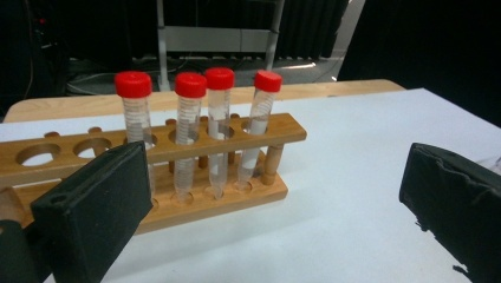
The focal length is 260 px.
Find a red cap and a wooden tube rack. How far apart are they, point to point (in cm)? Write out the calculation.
Red cap: at (132, 81), depth ≈ 15.3 cm
Wooden tube rack: at (25, 178), depth ≈ 14.9 cm
Gap across the image ≈ 8.4 cm
Depth gap = 15.3 - 14.9 = 0.4 cm
Total distance = √(gap across the image² + depth gap²) = √(8.4² + 0.4²) = 8.4 cm
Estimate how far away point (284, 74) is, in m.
2.18
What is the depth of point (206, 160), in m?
0.27
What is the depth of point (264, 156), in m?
0.30
